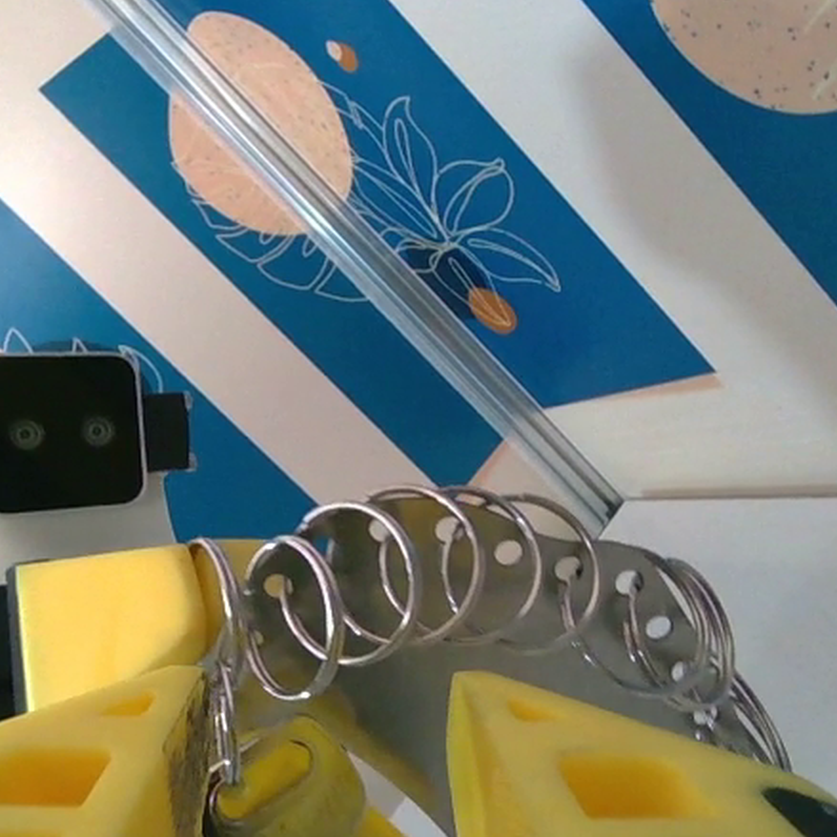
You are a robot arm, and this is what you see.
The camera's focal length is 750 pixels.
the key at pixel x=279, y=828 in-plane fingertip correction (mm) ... 7 to the left, then 29 down
